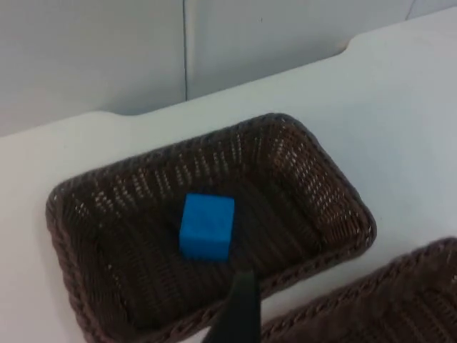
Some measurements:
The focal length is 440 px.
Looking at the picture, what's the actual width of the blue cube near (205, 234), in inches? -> about 1.9 inches
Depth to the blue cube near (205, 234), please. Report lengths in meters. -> about 0.418 meters
